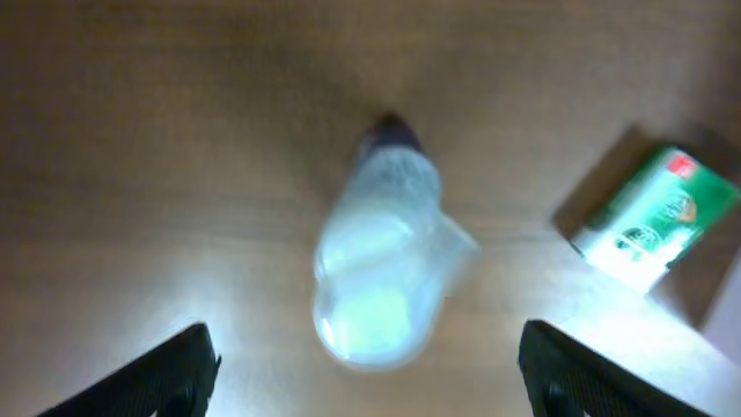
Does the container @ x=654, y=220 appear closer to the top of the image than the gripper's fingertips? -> yes
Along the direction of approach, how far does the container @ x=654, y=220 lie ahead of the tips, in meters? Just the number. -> 0.142
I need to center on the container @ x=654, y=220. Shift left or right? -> right
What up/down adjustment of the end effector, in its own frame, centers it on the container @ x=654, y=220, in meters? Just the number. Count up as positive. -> -0.040
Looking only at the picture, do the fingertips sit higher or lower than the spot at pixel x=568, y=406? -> higher
